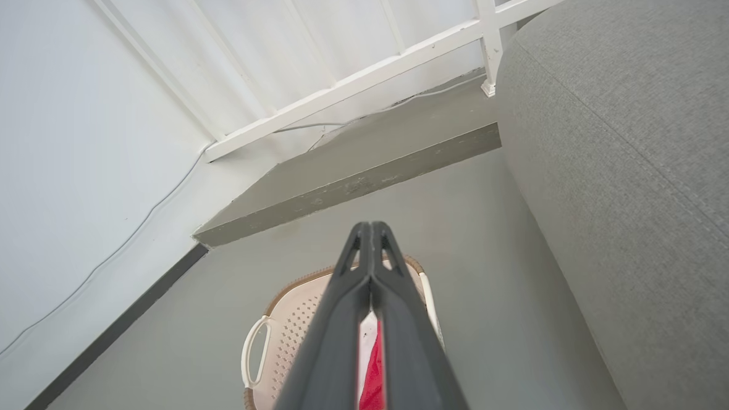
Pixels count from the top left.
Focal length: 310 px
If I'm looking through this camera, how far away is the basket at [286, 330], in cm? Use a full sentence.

The basket at [286, 330] lies at roughly 51 cm from the camera.

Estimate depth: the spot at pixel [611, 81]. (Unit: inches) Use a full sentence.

The range from the camera to the spot at pixel [611, 81] is 10 in.

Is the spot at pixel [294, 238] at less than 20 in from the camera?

Nope.

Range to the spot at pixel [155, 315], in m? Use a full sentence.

From the lens, the spot at pixel [155, 315] is about 0.88 m away.

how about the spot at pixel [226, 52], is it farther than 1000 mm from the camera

Nope.

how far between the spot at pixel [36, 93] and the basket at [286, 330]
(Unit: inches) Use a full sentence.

Between the spot at pixel [36, 93] and the basket at [286, 330], the distance is 31 in.

